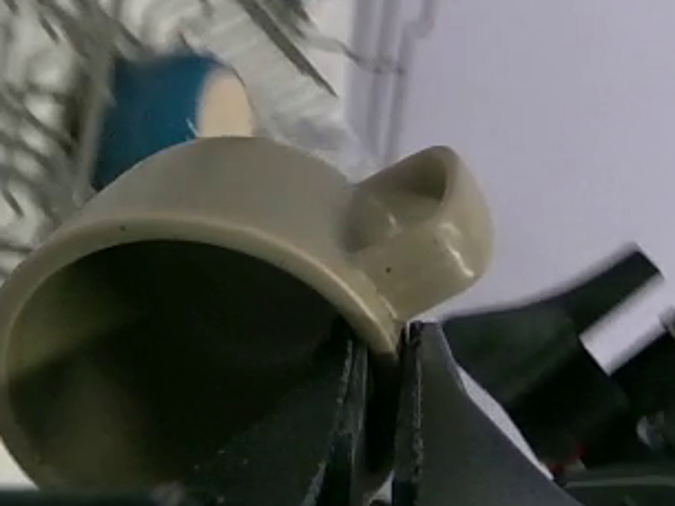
**Question:** Which of the point at (32, 407) and the point at (645, 7) is at the greater distance from the camera?
**Answer:** the point at (645, 7)

**Question:** Which of the point at (673, 396) and the point at (622, 69) is at the greater distance from the camera?
**Answer:** the point at (622, 69)

**Question:** Which of the point at (233, 264) and the point at (1, 151) is at the greater distance from the camera?
**Answer:** the point at (1, 151)

**Question:** What's the distance from my viewpoint to the point at (162, 321)?
**Answer:** 17.8 centimeters

